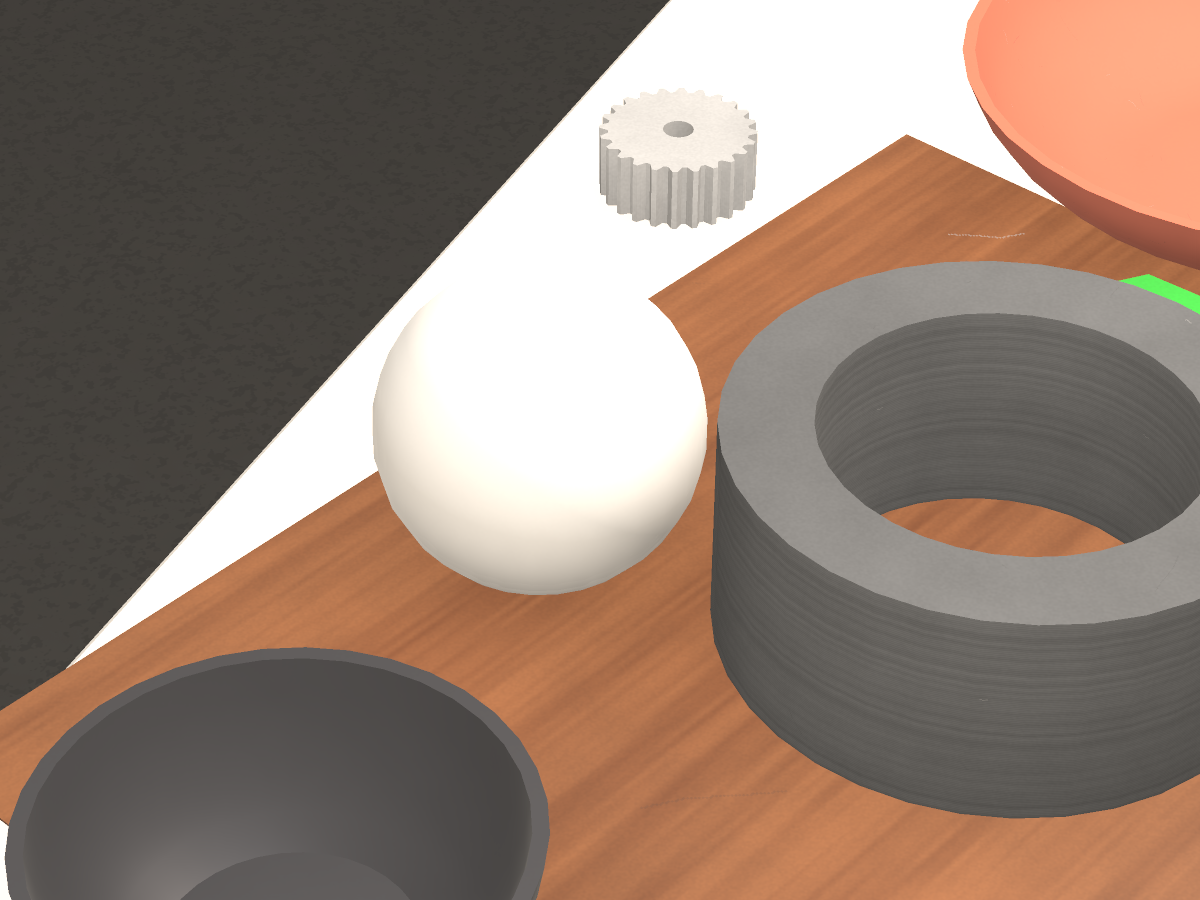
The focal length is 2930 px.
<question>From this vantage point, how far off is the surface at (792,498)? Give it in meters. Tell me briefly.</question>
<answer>0.543 m, roughly.</answer>
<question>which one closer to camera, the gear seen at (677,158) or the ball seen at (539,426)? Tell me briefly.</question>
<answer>Pretty sure it's the ball.</answer>
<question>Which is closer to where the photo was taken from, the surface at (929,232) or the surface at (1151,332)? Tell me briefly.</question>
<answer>The nearer one is the surface at (1151,332).</answer>
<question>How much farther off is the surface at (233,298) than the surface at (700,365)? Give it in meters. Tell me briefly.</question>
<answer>Just about 1.567 m.</answer>
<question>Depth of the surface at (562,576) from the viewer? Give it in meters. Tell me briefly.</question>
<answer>Roughly 0.568 m from the viewpoint.</answer>
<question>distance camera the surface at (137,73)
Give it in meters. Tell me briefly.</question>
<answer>Depth: 2.482 m.</answer>
